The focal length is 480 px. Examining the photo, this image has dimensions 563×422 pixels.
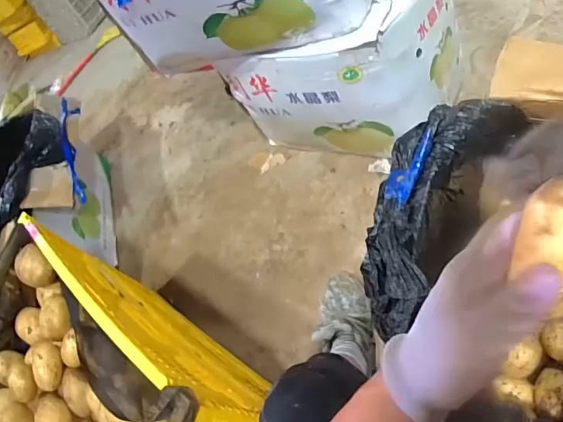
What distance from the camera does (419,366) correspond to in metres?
0.251

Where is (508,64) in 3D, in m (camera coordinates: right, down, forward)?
(0.299, -0.213, 0.591)

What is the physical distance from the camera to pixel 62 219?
114.8 centimetres

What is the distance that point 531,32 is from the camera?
1052mm

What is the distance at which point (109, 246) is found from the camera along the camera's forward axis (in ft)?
4.216

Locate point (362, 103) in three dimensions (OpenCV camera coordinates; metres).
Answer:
(0.136, -0.192, 0.837)

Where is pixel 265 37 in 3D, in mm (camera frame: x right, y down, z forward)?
(-46, -290, 780)

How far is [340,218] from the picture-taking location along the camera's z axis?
3.372 feet

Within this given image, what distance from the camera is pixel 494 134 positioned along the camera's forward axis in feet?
1.881

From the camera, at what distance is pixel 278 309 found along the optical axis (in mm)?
984

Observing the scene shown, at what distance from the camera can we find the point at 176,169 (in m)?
1.351

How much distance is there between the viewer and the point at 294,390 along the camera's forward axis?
14.80 inches
